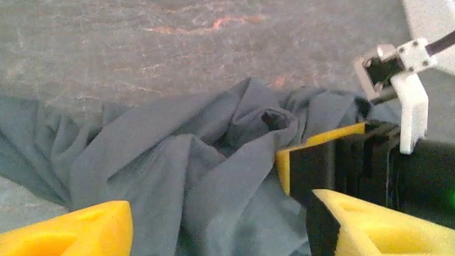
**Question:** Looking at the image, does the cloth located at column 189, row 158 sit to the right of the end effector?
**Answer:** No.

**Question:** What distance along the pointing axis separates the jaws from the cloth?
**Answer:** 14.2 cm.

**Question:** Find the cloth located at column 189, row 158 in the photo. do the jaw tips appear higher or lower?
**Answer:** Lower.

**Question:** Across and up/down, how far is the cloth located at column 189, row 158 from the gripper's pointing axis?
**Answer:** Left: 2.3 cm / down: 9.5 cm.

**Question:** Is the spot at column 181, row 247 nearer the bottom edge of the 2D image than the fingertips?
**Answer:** Yes.

